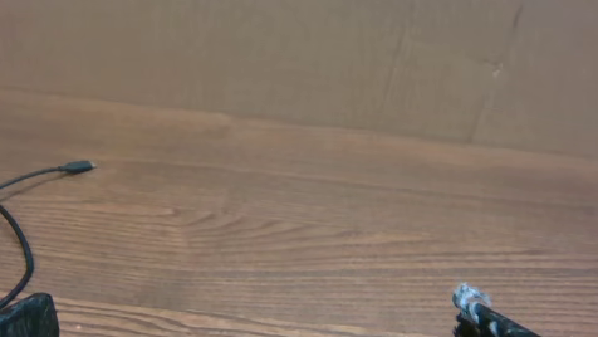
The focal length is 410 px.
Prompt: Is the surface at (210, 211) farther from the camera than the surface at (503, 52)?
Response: no

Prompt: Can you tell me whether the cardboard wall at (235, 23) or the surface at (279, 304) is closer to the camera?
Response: the surface at (279, 304)

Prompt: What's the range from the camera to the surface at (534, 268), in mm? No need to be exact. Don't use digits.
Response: three hundred ninety-seven millimetres

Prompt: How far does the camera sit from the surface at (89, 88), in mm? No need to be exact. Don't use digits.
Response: five hundred eighty-six millimetres

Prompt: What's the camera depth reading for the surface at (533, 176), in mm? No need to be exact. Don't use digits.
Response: five hundred seventy-four millimetres

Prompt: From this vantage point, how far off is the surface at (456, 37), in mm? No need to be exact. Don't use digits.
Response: five hundred seventy-four millimetres

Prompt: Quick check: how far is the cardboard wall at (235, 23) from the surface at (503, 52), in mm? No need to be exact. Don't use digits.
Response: three hundred sixty-nine millimetres

